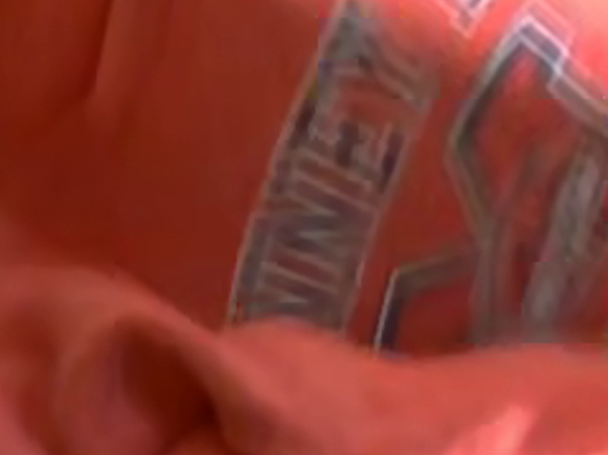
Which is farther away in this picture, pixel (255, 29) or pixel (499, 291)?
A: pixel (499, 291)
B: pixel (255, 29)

A

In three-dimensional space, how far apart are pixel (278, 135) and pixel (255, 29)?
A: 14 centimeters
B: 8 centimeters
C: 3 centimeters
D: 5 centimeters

C

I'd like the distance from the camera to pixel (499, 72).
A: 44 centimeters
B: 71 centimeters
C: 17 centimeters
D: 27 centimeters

D

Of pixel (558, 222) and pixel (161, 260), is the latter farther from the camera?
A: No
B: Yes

A

